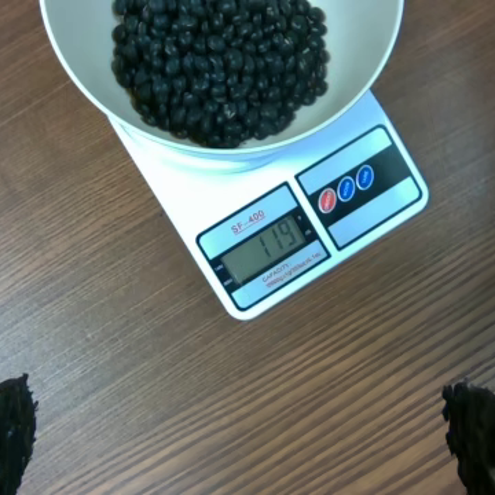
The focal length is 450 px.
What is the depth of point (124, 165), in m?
0.296
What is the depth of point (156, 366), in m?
0.288
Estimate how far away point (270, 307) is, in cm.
28.0
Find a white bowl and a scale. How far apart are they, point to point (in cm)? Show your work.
White bowl: at (80, 19), depth ≈ 22.5 cm
Scale: at (272, 220), depth ≈ 27.8 cm
Difference across the image ≈ 14.1 cm
Depth difference = 27.8 − 22.5 = 5.3 cm
Distance = √(difference across the image² + depth difference²) = √(14.1² + 5.3²) = 15.1 cm
